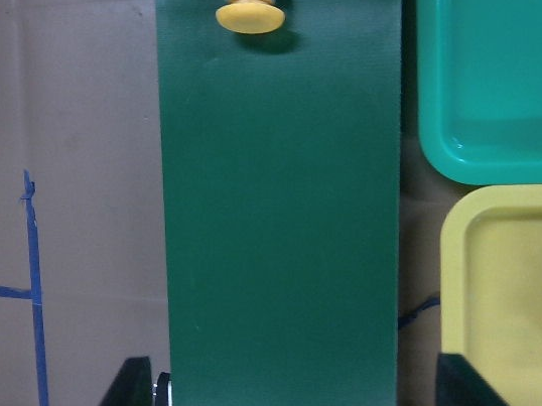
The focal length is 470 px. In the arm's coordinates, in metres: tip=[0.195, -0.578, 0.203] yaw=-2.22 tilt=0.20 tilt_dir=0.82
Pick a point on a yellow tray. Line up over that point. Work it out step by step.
Yellow tray: at (504, 315)
Spot straight below the gripper: (319, 276)
Offset right in the image ≈ 0.126 m
Offset up in the image ≈ -0.042 m
Image right, in the arm's axes = (cos(yaw), sin(yaw)) = (cos(-2.22), sin(-2.22)) = (-0.605, -0.797)
Image up, in the arm's axes = (-sin(yaw), cos(yaw)) = (0.797, -0.605)
Move = offset right × image right + offset up × image up = 0.126 × (-0.605, -0.797) + (-0.042) × (0.797, -0.605) = (-0.110, -0.075) m
New position = tip + move = (0.195, -0.578) + (-0.110, -0.075) = (0.085, -0.653) m
Distance to move = √((-0.110)² + (-0.075)²) = 0.133 m
Lined up before moving (within 0.02 m)? 0.133 ≥ 0.02, so no
